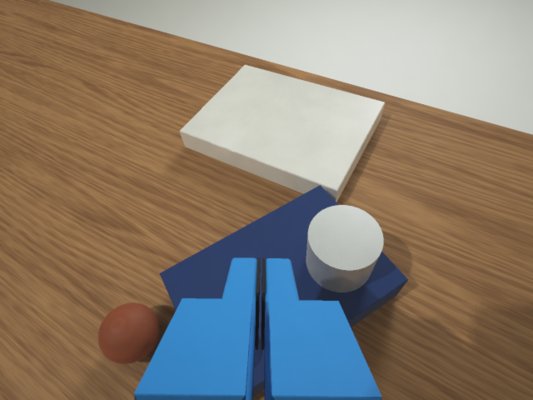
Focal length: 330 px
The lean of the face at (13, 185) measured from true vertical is 90°.
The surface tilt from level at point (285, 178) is 90°.
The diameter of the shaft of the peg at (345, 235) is 2 in.
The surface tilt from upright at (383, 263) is 90°.
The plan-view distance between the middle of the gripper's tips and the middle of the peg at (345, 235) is 3 in.
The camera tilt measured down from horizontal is 54°.
